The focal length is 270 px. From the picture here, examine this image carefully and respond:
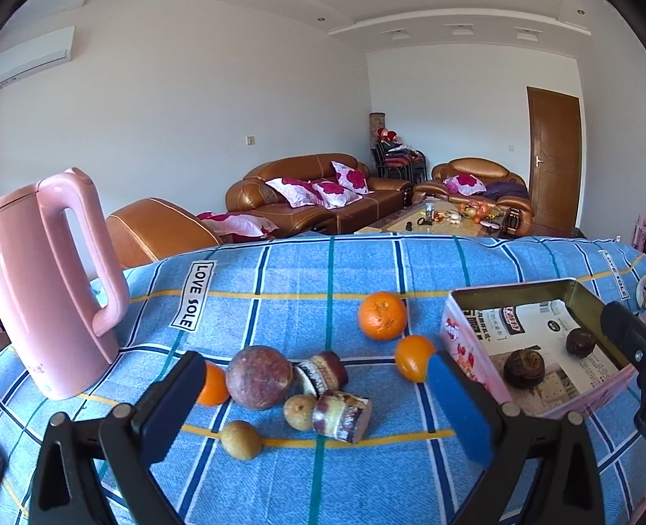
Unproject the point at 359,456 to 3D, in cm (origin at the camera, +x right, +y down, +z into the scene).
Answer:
(2.5, 12.4, 13.7)

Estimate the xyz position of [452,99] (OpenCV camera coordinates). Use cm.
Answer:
(200.2, -253.8, 323.0)

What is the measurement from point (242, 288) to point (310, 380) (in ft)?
0.502

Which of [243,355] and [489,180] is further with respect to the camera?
[489,180]

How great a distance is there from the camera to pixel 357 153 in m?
3.879

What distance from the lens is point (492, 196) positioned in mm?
2745

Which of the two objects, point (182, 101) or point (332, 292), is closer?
point (332, 292)

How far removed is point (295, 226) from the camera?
6.134 feet

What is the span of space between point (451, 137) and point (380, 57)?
1859 mm

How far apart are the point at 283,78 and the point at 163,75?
1.439 meters

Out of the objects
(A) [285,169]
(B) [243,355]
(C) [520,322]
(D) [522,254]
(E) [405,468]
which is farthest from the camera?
(A) [285,169]

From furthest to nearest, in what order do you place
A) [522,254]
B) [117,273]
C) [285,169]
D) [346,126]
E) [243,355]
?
1. [346,126]
2. [285,169]
3. [522,254]
4. [117,273]
5. [243,355]

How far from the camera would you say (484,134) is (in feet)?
10.348

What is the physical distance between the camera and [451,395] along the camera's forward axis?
3.14 inches

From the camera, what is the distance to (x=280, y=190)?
7.368ft

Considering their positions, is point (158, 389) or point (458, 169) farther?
point (458, 169)

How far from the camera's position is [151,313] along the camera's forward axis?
0.893 feet

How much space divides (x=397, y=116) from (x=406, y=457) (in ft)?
15.290

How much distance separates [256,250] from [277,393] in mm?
198

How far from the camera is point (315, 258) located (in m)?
0.308

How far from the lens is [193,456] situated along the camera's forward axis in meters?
0.132

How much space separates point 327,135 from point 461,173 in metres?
1.903

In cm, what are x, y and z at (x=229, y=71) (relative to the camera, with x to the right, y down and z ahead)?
(-90.0, -190.3, 203.3)
